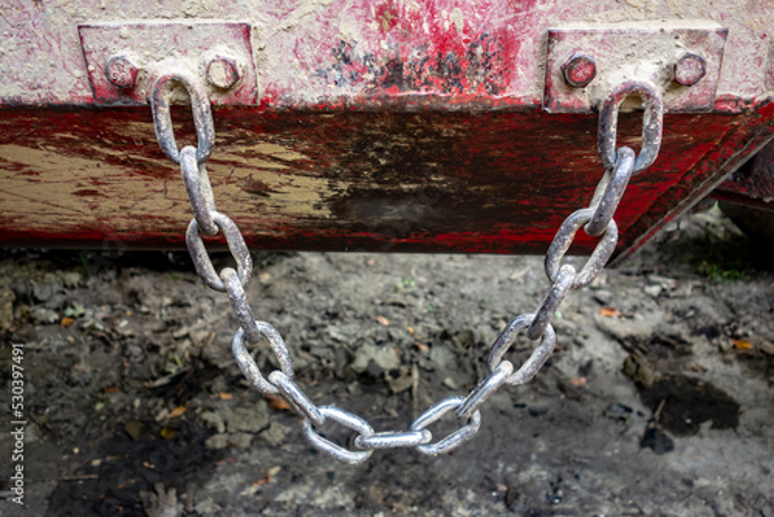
Input: How far from the metal chain @ (499, 349) is the red painted metal plate @ (635, 62)? Use centimeters. Tell me briefly.
Output: Looks like 23.4 cm.
Input: depth from camera for the red painted metal plate @ (635, 62)
Use centimeters. Tell me briefly.
Output: Close to 52.6 cm.
Input: please estimate depth for the metal chain
Use centimeters. Tell me briefly.
Output: Approximately 54.0 cm.
Input: Tell me the distance between the camera and the spot at pixel (503, 56). Use centimeters. Tell me briefly.
Output: Its depth is about 53.9 cm.
Input: What's the camera's distance to the spot at pixel (633, 37)? Use centimeters. Tell me briefly.
Output: Somewhere near 52.2 cm.
Input: What's the camera's distance to the spot at pixel (666, 64)? Use centimeters. Tell me briefly.
Output: It's 52.5 cm away.
Input: Camera distance of the spot at pixel (516, 45)? Use centimeters. Tell me briefly.
Output: Close to 53.7 cm.
